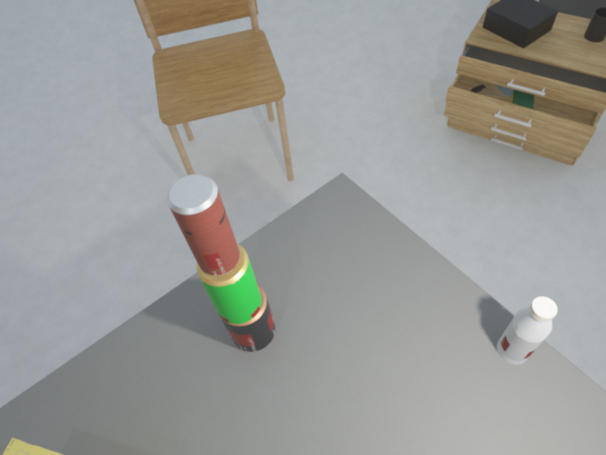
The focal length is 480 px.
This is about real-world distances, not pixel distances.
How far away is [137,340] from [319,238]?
14.13 inches

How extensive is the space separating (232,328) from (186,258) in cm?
119.2

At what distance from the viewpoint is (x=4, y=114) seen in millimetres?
2427

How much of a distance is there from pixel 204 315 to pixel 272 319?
133 millimetres

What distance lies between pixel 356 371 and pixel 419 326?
0.127 meters

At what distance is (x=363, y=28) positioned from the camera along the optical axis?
2603 millimetres

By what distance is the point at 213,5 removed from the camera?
1755 millimetres

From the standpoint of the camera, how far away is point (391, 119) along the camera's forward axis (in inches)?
86.15

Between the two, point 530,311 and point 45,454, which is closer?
point 45,454

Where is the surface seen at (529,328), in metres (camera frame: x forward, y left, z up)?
(0.644, -0.301, -0.135)

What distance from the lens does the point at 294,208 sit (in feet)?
3.067

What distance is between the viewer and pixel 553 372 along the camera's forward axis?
721mm

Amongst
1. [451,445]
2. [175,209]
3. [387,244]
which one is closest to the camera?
[175,209]

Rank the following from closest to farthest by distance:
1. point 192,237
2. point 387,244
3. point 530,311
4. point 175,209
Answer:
1. point 175,209
2. point 192,237
3. point 530,311
4. point 387,244

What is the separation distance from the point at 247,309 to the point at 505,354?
15.46 inches

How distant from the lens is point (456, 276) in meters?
0.825

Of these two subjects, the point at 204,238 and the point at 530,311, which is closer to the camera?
the point at 204,238

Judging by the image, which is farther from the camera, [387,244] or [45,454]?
[387,244]

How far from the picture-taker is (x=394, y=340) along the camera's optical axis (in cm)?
76.8

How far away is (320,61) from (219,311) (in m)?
2.060

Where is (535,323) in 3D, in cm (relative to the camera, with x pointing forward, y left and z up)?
(63.5, -30.5, -12.6)

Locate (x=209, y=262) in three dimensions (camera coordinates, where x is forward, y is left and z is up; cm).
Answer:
(56.2, 10.9, -4.1)

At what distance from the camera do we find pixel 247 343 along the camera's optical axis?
2.442 ft
